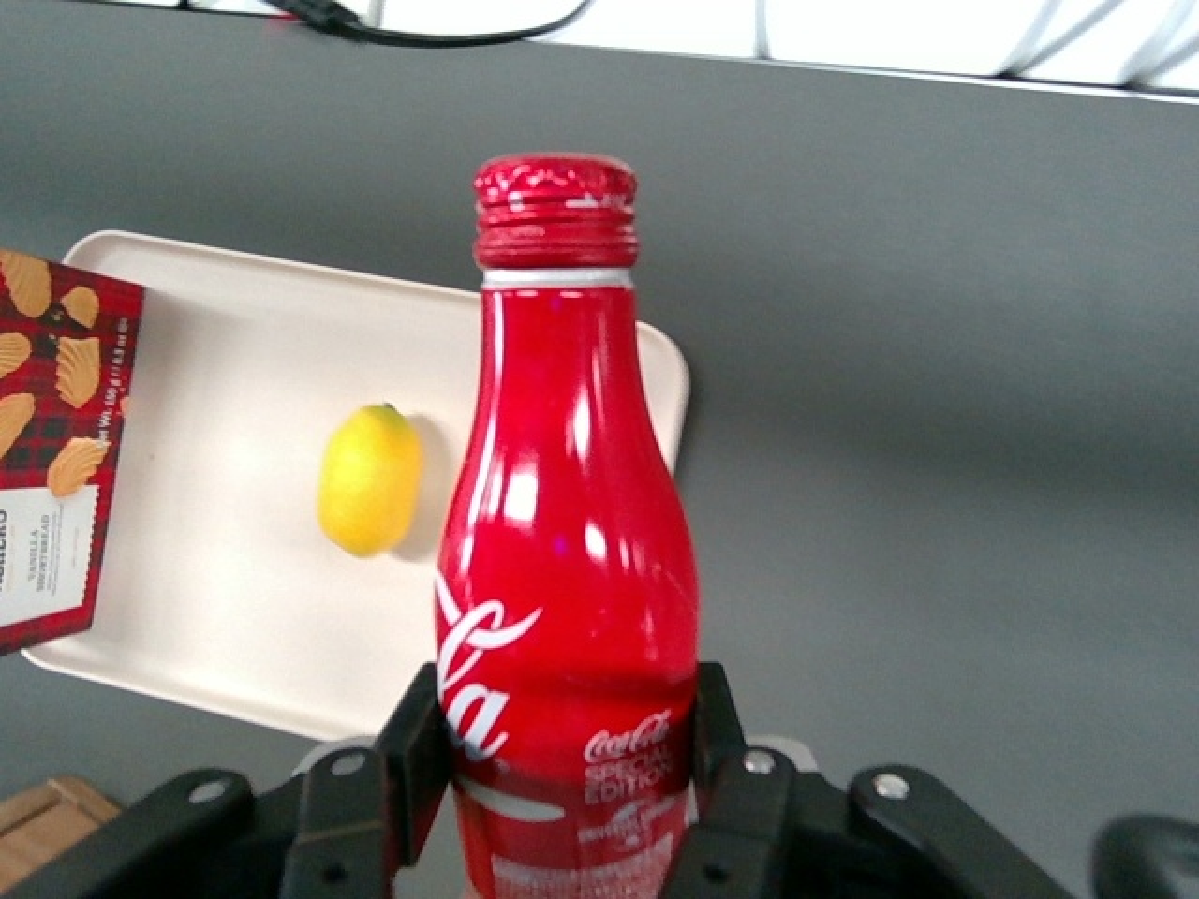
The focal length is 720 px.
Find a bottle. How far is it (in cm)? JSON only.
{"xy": [562, 562], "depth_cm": 11.0}
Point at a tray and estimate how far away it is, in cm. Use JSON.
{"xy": [225, 377], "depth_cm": 42.4}
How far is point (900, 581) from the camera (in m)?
0.387
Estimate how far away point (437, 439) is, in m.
0.411
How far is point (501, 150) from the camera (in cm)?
41.2
